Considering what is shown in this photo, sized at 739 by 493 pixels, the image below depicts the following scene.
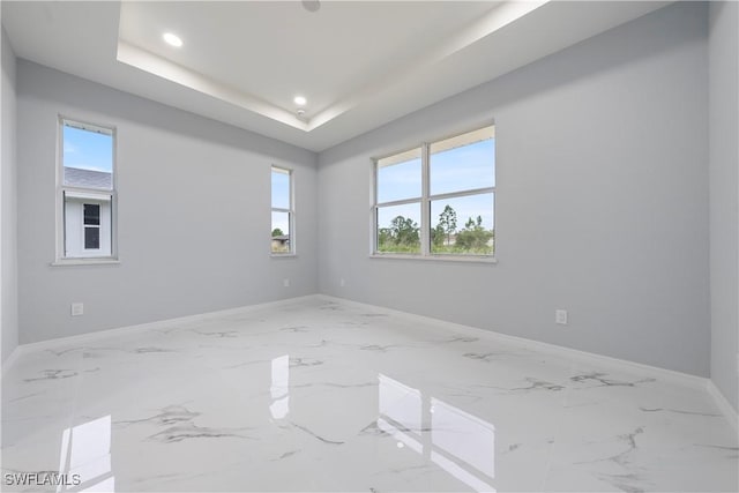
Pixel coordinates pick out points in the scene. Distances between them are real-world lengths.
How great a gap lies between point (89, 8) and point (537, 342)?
460cm

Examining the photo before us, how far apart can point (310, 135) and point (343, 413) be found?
13.4 feet

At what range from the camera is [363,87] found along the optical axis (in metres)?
3.57

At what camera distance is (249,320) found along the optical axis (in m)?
3.84

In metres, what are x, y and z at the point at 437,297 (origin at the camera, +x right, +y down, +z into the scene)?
(0.84, 0.63, 3.57)

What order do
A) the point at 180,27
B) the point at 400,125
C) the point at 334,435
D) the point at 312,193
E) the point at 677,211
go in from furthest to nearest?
the point at 312,193 > the point at 400,125 > the point at 180,27 > the point at 677,211 > the point at 334,435

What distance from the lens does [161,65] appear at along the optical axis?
9.87ft

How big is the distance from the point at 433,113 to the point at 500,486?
11.9ft

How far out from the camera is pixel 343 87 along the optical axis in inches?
141

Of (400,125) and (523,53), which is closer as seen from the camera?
(523,53)

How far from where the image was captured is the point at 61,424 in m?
1.58

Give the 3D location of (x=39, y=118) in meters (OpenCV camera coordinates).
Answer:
(-3.21, -1.25, 2.79)

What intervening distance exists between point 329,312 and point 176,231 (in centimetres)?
232

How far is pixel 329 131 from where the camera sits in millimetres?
4414

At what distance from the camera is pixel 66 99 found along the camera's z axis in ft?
9.64

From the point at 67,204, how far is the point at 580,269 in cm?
506

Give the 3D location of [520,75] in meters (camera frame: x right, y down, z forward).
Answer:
(1.51, -1.71, 2.87)

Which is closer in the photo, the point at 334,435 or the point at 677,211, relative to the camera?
the point at 334,435

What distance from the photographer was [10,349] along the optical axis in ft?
7.95

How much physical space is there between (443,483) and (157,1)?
3.78 meters

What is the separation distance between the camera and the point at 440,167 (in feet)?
12.2

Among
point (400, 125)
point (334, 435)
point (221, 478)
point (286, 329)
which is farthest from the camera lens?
point (400, 125)
